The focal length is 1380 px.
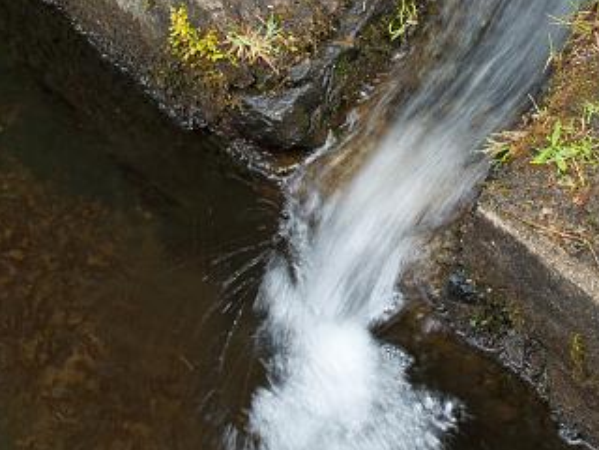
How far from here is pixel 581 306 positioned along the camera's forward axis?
3.00 meters

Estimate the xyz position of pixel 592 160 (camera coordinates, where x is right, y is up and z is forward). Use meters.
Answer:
(0.68, 0.15, 3.16)

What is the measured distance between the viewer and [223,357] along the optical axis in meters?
3.48

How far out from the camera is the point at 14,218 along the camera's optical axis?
3784 mm

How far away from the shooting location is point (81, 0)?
13.7 ft

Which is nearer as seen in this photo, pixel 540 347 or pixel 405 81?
pixel 540 347

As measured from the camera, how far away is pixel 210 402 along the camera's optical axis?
11.1 ft

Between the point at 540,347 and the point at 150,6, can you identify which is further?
the point at 150,6

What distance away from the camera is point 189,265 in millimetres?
3678

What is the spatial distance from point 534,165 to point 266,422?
2.92 ft

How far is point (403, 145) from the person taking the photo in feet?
12.4

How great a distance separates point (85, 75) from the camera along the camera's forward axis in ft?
13.7

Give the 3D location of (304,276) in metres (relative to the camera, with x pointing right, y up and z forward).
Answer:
(0.01, -0.14, 3.66)

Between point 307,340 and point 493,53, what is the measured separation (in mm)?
996

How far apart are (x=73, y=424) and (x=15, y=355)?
0.87 ft

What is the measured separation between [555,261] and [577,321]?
0.14m

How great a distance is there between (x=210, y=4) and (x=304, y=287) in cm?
79

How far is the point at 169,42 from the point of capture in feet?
12.6

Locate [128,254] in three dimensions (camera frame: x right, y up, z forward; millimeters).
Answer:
(-446, -75, 3698)

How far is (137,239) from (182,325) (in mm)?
327
